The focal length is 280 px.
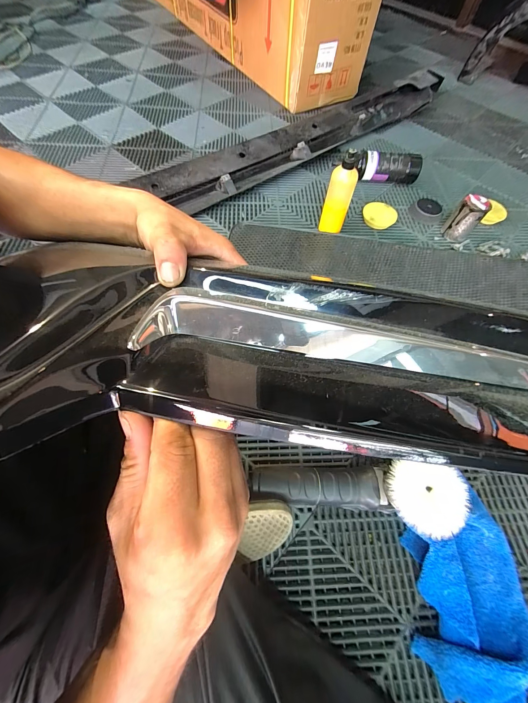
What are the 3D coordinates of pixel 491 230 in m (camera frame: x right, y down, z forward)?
(0.686, -0.365, 0.848)

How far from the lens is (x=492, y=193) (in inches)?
36.52

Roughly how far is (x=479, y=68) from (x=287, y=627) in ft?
7.436

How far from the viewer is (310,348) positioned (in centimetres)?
18.3

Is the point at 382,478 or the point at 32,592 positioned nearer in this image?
the point at 32,592

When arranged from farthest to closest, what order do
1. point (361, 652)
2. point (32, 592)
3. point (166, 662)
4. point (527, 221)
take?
1. point (527, 221)
2. point (361, 652)
3. point (32, 592)
4. point (166, 662)

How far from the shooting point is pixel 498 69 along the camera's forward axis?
1380 mm

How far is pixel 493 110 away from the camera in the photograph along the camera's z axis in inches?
48.38

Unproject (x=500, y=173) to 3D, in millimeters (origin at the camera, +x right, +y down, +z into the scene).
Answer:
(834, -629, 988)

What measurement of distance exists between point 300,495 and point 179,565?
1.174ft

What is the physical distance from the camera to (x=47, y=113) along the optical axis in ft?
3.326

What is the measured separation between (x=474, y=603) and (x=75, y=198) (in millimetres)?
749

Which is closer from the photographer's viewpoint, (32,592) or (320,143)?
(32,592)

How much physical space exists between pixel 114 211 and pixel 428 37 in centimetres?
242.9

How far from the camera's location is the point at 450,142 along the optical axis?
107.9cm

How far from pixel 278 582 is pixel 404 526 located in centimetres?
22.9

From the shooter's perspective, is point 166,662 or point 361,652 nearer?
point 166,662

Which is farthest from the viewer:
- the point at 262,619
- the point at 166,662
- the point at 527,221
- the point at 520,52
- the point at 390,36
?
the point at 390,36

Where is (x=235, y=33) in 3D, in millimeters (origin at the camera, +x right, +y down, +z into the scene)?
(-122, -1391, 1226)

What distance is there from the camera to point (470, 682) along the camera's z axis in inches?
14.66

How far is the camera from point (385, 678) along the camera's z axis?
401 millimetres

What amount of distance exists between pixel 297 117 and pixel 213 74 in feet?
1.606

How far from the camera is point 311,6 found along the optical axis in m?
0.894
